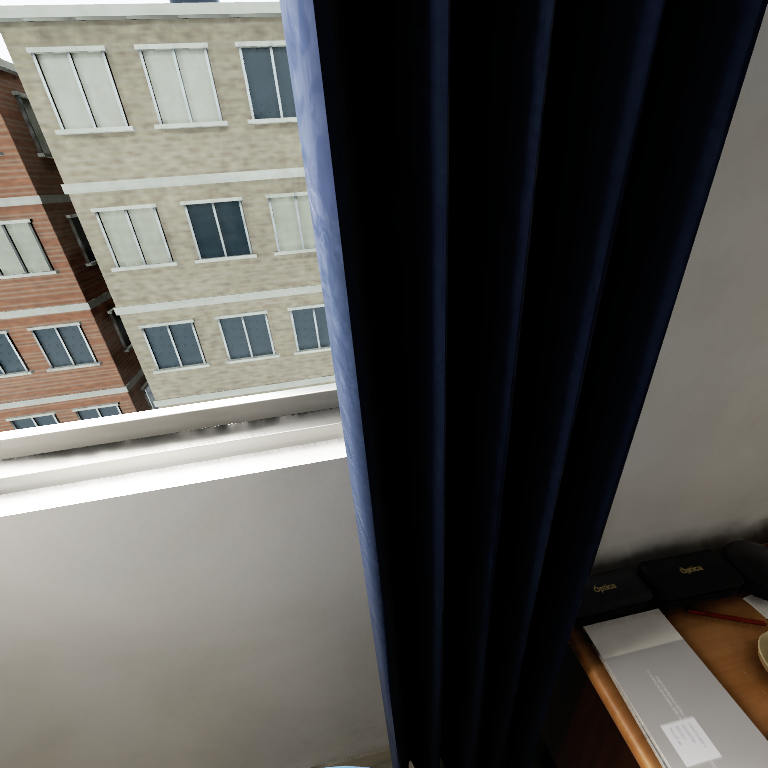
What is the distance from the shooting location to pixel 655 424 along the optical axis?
0.550 m

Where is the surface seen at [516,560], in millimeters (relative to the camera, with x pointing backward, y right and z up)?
(-456, 162, -215)

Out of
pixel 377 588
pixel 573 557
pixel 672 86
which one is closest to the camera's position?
pixel 672 86

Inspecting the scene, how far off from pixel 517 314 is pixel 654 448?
46.7 centimetres

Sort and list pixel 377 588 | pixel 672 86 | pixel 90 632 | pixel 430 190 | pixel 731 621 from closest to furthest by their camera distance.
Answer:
1. pixel 430 190
2. pixel 672 86
3. pixel 377 588
4. pixel 90 632
5. pixel 731 621

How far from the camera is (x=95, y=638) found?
54.1cm

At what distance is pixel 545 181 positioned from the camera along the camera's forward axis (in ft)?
0.939

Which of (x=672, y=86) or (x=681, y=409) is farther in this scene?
(x=681, y=409)

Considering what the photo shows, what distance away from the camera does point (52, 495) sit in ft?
1.467

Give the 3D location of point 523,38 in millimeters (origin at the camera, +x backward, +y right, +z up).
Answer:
(-206, 77, 190)

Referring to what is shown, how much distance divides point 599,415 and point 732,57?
0.269 m

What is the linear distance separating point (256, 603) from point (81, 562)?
238 millimetres

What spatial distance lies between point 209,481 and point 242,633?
1.037 feet

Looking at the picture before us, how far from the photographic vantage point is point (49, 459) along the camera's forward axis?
1.536 ft

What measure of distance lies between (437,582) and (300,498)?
199 mm

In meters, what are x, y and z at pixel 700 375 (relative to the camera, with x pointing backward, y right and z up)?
(-0.521, 0.440, 0.012)

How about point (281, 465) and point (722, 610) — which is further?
point (722, 610)

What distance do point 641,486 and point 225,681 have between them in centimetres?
77.9

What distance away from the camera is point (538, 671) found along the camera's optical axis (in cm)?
59.5

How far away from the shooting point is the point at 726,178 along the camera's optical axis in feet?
1.297

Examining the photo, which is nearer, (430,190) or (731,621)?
(430,190)

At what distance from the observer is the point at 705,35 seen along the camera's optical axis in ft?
0.752

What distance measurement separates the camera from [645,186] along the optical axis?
0.923 feet
